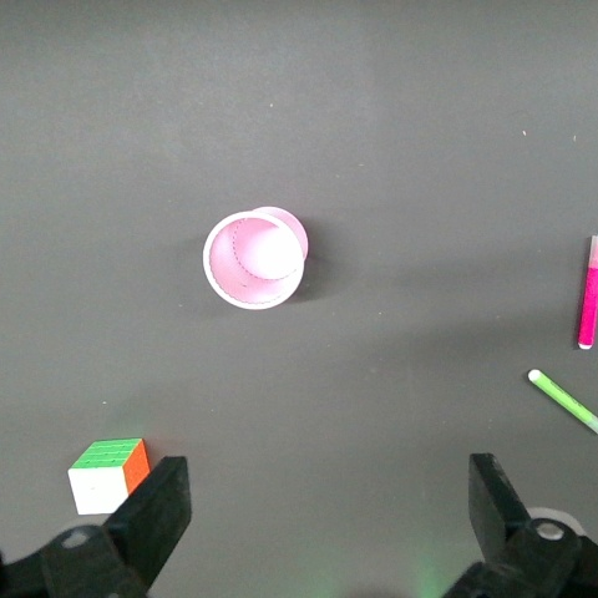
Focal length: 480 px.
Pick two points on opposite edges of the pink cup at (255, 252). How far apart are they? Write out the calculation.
True size ≈ 9.2 cm
Opposite edges: (255, 208), (255, 309)
Size in the image = 309 − 208 = 101 px
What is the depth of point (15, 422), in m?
0.58
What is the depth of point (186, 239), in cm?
52.6
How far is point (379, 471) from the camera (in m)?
0.61
